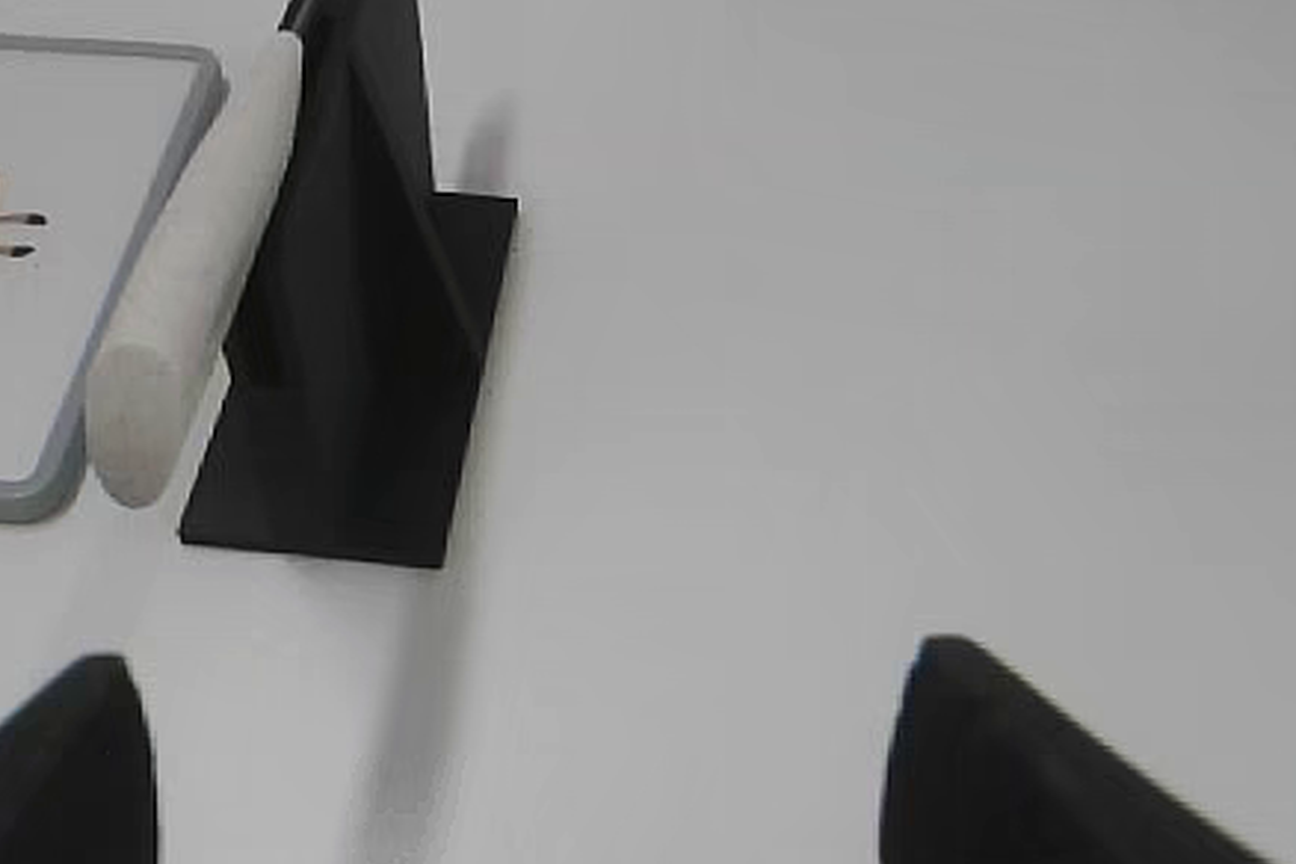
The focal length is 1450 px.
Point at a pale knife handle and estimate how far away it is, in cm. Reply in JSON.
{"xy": [176, 309], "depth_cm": 27.2}
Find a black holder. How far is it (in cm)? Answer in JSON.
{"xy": [368, 309], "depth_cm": 40.7}
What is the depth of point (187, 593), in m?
0.407
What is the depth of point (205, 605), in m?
0.405
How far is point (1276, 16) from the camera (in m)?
0.564
